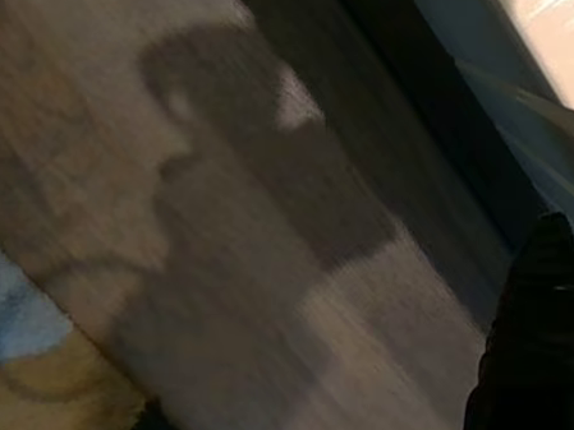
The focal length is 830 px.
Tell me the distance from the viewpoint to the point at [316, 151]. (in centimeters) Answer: Roughly 52.6 centimeters
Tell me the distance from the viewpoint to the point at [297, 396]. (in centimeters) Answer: Roughly 56.2 centimeters
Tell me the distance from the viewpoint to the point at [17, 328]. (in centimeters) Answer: Roughly 55.9 centimeters
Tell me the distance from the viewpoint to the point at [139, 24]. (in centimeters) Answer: Roughly 51.8 centimeters
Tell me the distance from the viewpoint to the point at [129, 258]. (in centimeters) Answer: Roughly 54.8 centimeters
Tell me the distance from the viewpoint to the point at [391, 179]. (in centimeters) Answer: Roughly 52.6 centimeters
